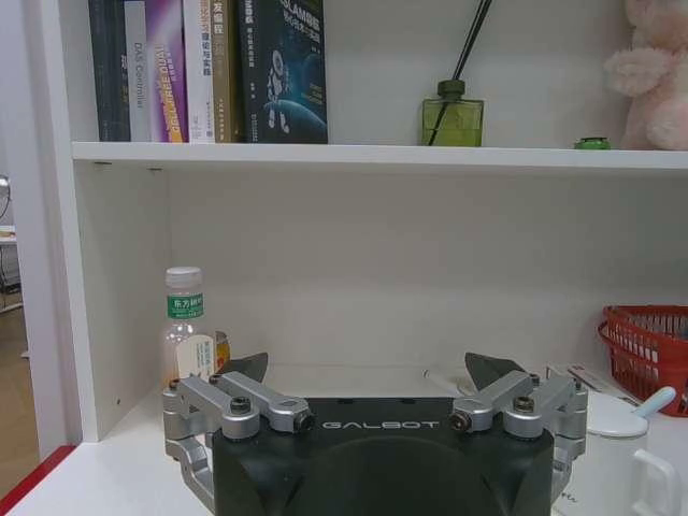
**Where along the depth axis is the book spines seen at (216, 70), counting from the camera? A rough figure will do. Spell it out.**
Four hundred fifty-three millimetres

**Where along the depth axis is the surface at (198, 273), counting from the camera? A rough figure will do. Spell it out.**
Four hundred eighty-six millimetres

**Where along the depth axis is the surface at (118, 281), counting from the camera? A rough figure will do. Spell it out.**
Five hundred nineteen millimetres

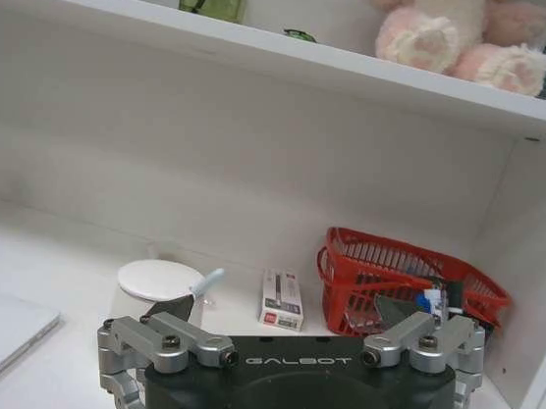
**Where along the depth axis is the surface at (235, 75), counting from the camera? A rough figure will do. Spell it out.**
Six hundred six millimetres

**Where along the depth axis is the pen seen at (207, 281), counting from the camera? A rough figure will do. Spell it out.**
Three hundred thirty millimetres

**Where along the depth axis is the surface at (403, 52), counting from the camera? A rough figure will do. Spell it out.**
Four hundred two millimetres

